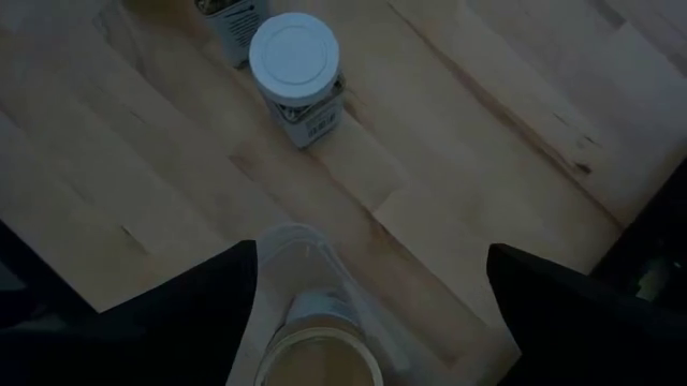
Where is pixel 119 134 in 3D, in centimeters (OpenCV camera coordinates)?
(-17.6, -4.7, 26.9)

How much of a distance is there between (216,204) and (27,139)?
152 mm

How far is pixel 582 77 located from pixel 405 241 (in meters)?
0.208

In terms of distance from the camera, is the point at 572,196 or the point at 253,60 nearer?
the point at 253,60

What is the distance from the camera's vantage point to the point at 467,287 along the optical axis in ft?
0.904

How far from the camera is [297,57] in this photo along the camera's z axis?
0.566ft

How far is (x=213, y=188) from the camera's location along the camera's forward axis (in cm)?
27.0

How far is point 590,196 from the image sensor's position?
28.7 centimetres

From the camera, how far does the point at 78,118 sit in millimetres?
268

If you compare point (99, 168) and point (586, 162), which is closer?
point (99, 168)

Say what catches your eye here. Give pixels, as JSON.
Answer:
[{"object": "clear tan-topped round jar", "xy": [317, 338]}]

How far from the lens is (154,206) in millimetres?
266

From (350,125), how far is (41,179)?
240mm

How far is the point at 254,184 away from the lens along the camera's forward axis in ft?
0.892

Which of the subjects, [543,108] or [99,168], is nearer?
[99,168]

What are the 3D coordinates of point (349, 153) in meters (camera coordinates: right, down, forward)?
(0.003, -0.032, 0.278)

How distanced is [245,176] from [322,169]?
0.198ft

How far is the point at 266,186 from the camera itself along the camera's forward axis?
0.272m
